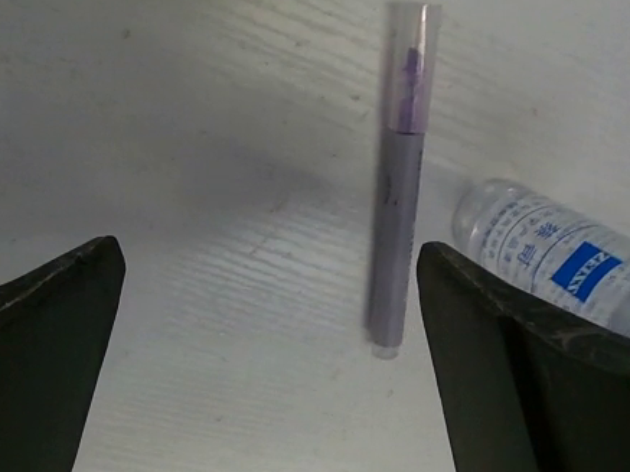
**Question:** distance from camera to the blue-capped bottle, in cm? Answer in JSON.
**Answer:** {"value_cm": 15.0}

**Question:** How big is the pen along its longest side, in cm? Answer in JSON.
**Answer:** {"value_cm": 12.5}

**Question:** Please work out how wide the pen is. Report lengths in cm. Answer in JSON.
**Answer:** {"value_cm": 1.3}

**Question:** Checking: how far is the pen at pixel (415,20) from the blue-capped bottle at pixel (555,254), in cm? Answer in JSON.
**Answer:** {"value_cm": 8.1}

